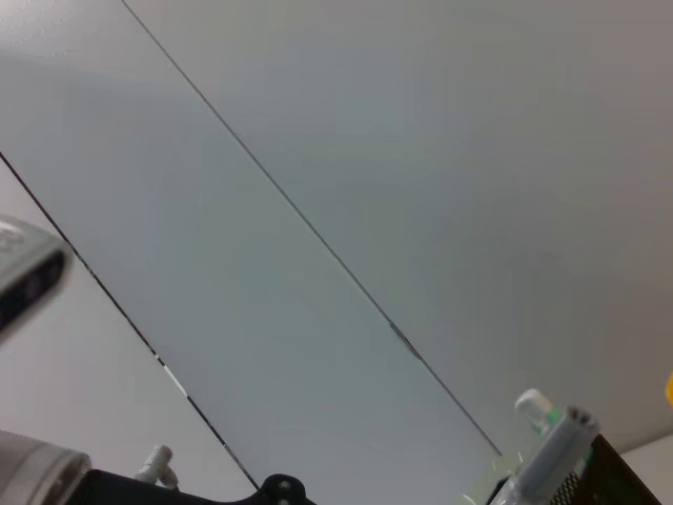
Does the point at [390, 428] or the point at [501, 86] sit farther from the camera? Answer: point at [390, 428]
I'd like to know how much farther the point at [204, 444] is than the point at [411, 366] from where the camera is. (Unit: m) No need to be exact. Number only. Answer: 0.25
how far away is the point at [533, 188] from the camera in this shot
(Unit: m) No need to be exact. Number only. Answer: 0.52
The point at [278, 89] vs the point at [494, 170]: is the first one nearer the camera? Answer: No
